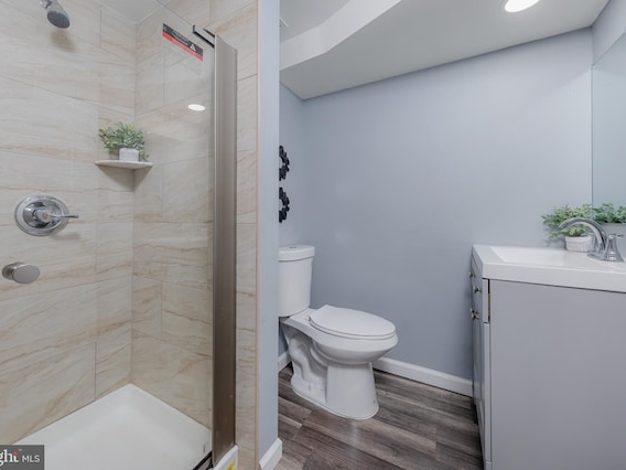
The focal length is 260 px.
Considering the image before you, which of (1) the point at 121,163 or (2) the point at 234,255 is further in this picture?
(1) the point at 121,163

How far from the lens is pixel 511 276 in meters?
0.90

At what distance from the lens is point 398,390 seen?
1619mm

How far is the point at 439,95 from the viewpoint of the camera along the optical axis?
1.61 meters

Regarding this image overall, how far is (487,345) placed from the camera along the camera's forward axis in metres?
0.95

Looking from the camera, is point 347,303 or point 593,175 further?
point 347,303

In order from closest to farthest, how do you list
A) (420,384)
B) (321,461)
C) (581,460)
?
(581,460), (321,461), (420,384)

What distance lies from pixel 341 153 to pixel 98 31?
147 centimetres

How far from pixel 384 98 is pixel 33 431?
255 cm

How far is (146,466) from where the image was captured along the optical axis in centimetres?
105

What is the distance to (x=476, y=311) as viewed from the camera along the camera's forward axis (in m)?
1.20

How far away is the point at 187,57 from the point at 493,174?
66.7 inches

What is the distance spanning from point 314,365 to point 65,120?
5.99ft

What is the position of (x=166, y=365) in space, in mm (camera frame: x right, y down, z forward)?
(-742, 665, 1327)

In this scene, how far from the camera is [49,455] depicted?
110 centimetres

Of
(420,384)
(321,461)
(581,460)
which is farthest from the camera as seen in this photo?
(420,384)

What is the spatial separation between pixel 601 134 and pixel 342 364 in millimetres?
1776

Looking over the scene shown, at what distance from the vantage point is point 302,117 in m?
2.07

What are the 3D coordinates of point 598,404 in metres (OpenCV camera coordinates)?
(0.92, 0.54, 0.79)

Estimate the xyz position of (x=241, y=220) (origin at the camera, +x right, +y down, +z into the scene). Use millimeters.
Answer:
(-287, -61, 1047)

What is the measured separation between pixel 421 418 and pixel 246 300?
118 centimetres

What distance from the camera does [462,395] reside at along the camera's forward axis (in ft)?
5.11

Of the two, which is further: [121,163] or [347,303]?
[347,303]
